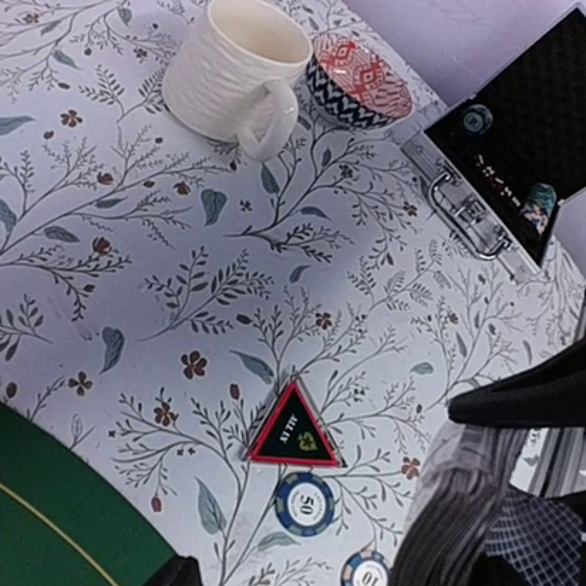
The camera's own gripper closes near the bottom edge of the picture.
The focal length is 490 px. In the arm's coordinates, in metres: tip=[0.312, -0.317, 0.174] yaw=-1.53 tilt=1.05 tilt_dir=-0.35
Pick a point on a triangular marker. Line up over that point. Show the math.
Triangular marker: pixel (292, 437)
Going straight down, the gripper lands at: (157, 565)
Error right in the picture ≈ 0.074 m
Error up in the picture ≈ 0.083 m
Picture right, in the arm's axes = (cos(yaw), sin(yaw)) = (cos(-1.53), sin(-1.53)) = (0.041, -0.999)
Picture up, in the arm's axes = (-sin(yaw), cos(yaw)) = (0.999, 0.041)
Move = error right × picture right + error up × picture up = 0.074 × (0.041, -0.999) + 0.083 × (0.999, 0.041) = (0.086, -0.071) m
New position = tip + move = (0.312, -0.317) + (0.086, -0.071) = (0.398, -0.388) m
Length of the move = √(0.086² + (-0.071)²) = 0.112 m
Lined up before the move (within 0.02 m)? 0.112 ≥ 0.02, so no
